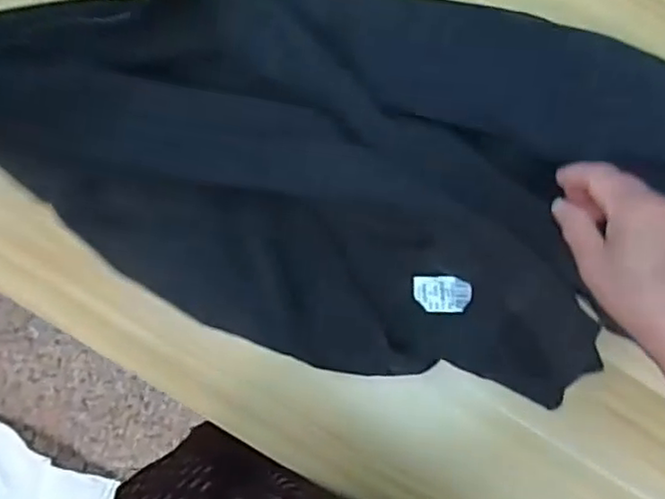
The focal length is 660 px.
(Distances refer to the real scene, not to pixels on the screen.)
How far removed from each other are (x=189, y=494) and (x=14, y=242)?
262 mm

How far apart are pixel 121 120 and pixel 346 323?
244mm

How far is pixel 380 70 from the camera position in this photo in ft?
1.774

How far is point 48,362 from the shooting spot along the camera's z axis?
1279mm

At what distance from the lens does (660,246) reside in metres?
0.342

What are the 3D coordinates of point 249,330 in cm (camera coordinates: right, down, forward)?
(-6.9, 6.8, 56.7)

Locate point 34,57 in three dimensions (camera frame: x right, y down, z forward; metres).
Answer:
(-0.218, -0.142, 0.505)

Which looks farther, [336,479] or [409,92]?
[336,479]

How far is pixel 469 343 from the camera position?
558 millimetres

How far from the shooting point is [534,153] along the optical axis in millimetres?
547

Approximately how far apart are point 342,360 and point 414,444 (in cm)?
13.1

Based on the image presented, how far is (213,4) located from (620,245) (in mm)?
362

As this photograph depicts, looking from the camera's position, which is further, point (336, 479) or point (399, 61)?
point (336, 479)

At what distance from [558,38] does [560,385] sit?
31.3 centimetres

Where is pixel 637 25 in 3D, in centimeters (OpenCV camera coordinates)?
(28.3, -20.8, 58.2)

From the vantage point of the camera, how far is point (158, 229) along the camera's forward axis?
1.858ft

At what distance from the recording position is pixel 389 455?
0.618 m

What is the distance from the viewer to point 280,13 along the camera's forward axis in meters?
0.530

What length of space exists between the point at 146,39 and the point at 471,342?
14.13 inches

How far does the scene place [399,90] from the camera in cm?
54.2
